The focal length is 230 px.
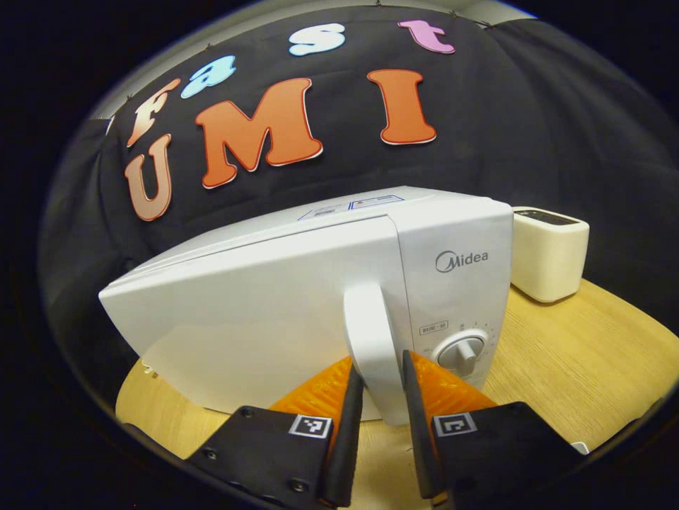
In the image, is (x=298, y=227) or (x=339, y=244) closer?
(x=339, y=244)

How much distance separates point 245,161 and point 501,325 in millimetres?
659

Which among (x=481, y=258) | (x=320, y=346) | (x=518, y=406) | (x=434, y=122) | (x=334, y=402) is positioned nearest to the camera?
(x=518, y=406)

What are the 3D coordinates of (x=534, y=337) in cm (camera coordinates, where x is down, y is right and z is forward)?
(14.2, 28.4, 22.1)

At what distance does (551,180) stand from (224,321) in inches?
37.62

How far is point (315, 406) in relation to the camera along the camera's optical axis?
0.263 feet

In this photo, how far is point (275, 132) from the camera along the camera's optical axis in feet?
1.652

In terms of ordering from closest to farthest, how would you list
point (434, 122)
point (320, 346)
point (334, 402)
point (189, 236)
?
point (334, 402), point (320, 346), point (434, 122), point (189, 236)

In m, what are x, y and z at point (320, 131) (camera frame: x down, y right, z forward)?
(-0.359, -0.064, 0.504)

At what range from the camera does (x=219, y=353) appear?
14.3 centimetres

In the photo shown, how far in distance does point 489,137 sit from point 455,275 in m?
0.663

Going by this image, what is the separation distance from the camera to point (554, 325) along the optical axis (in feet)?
0.718

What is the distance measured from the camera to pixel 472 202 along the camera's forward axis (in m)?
0.110

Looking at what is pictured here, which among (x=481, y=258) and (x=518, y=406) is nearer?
(x=518, y=406)

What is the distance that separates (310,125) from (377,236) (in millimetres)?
548

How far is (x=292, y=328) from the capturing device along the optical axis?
127 millimetres

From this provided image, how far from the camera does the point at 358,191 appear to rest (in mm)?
569

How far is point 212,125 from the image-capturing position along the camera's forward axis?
0.482 meters

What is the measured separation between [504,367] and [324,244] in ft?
0.965

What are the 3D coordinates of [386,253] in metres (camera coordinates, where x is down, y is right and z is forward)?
(-0.001, 0.023, 0.108)

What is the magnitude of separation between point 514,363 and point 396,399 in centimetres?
22.8

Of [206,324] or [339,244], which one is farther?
[206,324]

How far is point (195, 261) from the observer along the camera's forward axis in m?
0.131
